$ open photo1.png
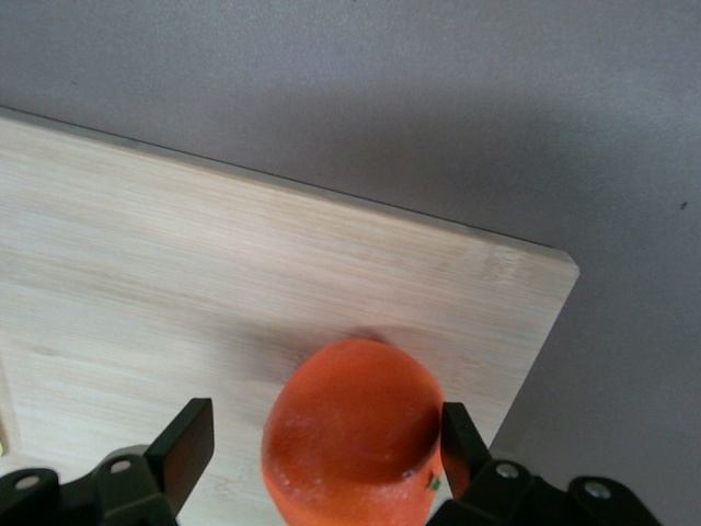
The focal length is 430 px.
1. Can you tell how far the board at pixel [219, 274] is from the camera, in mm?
179 millimetres
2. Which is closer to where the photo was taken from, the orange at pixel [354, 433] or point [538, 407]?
the orange at pixel [354, 433]
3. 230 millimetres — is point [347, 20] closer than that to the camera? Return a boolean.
true
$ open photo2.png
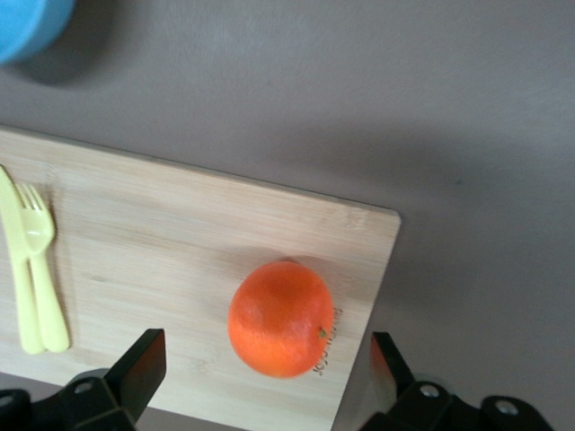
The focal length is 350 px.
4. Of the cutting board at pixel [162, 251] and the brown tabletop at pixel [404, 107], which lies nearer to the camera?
the brown tabletop
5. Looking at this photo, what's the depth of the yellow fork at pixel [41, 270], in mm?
283 millimetres
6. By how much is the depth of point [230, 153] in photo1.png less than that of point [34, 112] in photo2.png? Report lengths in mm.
86 millimetres
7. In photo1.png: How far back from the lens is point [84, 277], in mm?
184 millimetres
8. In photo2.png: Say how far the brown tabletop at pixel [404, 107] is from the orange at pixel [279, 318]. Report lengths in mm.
162 millimetres
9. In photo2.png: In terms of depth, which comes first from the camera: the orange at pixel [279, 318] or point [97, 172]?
the orange at pixel [279, 318]
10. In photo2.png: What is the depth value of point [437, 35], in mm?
221 millimetres
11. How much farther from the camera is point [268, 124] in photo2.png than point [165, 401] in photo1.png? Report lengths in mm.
36 millimetres
